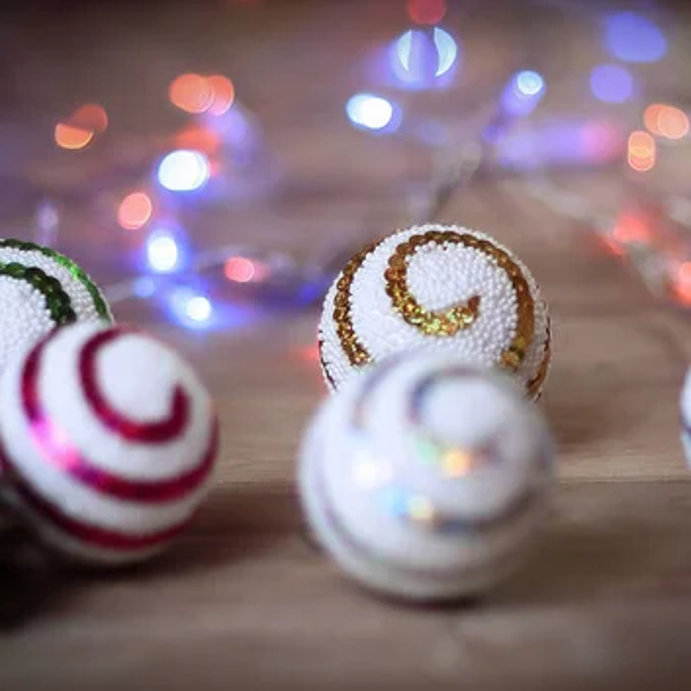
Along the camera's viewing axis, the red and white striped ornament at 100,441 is 457 millimetres out.
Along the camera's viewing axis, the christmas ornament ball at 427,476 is 438 millimetres out.
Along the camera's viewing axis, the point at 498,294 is 528 millimetres out.
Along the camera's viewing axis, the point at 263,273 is 690 millimetres out.
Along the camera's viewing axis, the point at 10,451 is 460 millimetres out.
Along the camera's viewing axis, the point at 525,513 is 447 millimetres out.
